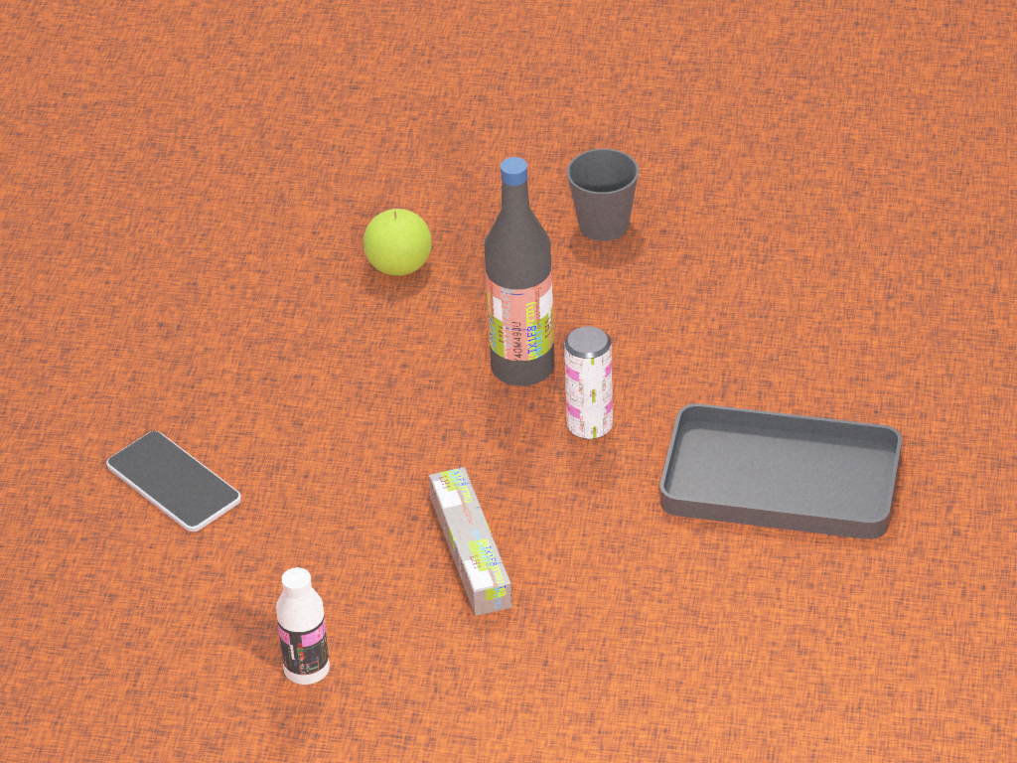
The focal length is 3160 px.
Query: Looking at this photo, what's the depth of the cup at (x=603, y=192), in metres? Number only.
Result: 3.92
Query: Let me check the distance from the surface at (x=713, y=488) to the cup at (x=603, y=192). [metres] Number only.
Result: 0.52
Query: What's the depth to the box at (x=470, y=541), in metres? Number only.
Result: 3.47
Query: what is distance of the bottle at (x=518, y=285) to the camera
[metres] Number only.
Result: 3.60
Query: Kindly provide the distance between the box at (x=470, y=541) and the tray at (x=782, y=471). [metres] Number only.
Result: 0.38
Query: Report the depth value at the tray at (x=782, y=471). [metres] Number only.
Result: 3.58
Query: Is the camera more than 2 metres away from the surface at (x=513, y=306)?
Result: Yes.
Query: Taking depth into account, what's the distance between the surface at (x=21, y=400) and the bottle at (x=518, y=285), in metres? Number only.
Result: 0.61
